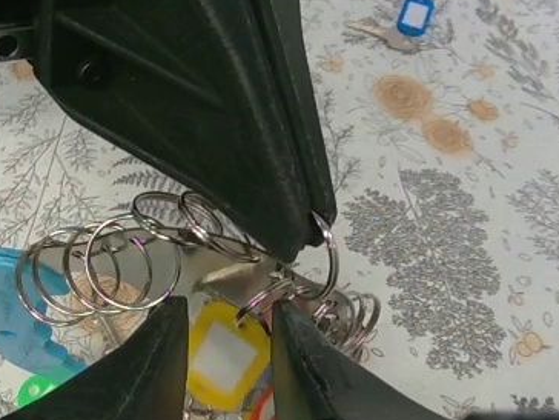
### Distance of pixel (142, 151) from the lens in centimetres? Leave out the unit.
14.9

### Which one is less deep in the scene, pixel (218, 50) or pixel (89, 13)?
pixel (218, 50)

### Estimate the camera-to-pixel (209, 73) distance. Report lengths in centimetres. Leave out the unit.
13.2

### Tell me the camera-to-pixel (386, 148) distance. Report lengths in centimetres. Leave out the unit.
38.8

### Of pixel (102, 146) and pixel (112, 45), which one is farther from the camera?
pixel (102, 146)

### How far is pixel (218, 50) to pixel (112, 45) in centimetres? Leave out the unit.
3.3

